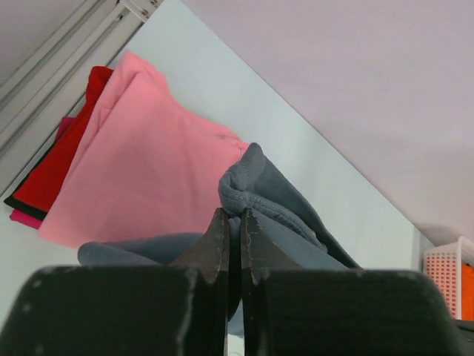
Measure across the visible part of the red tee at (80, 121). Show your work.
True size: about 16.5 cm
Opposite edges: (29, 204), (110, 75)
Size in pixels = sqrt((110 - 29)^2 + (204 - 75)^2) = 152 px
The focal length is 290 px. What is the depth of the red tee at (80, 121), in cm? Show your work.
Distance = focal length * true size / size in pixels = 290 * 16.5 / 152 = 31.5 cm
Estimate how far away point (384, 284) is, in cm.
3.3
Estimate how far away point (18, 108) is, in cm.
34.1
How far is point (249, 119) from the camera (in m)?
0.525
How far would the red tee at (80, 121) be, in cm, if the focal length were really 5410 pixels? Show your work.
Distance = focal length * true size / size in pixels = 5410 * 16.5 / 152 = 587.3 cm
